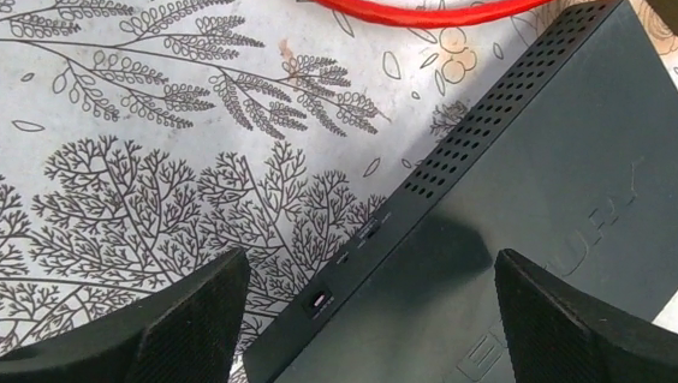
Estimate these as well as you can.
How far is the spot at column 79, row 155 from me, looking through this camera? Tell me briefly.
Somewhere near 13.8 cm.
What distance is there between the spot at column 625, row 323 and the spot at column 79, row 155? Tell me briefly.
Roughly 13.1 cm.
Is distance camera to the spot at column 113, row 89 smaller than 17 cm?
yes
